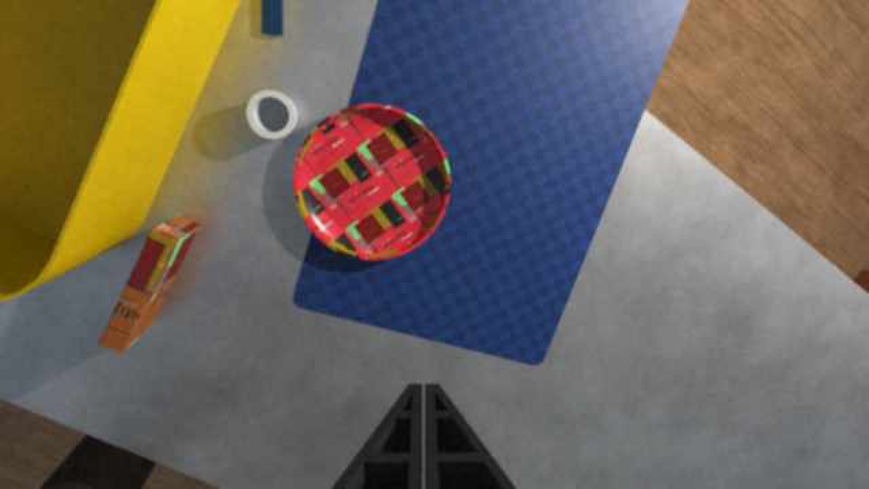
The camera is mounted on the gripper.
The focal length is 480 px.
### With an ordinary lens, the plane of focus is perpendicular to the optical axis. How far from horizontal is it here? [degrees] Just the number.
17

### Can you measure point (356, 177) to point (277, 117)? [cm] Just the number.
8

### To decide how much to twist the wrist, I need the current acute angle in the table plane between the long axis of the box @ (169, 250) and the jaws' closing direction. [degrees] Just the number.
61

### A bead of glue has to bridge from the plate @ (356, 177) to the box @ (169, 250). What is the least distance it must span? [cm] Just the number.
8

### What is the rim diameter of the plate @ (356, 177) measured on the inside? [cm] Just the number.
13

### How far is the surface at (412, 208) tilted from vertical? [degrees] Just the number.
90

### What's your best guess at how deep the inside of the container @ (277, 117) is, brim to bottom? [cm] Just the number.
2

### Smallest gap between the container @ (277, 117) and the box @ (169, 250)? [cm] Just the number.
10

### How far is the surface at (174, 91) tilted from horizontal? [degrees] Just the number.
90

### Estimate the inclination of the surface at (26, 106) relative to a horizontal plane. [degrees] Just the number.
0

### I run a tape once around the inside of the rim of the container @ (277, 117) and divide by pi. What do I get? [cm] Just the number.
3

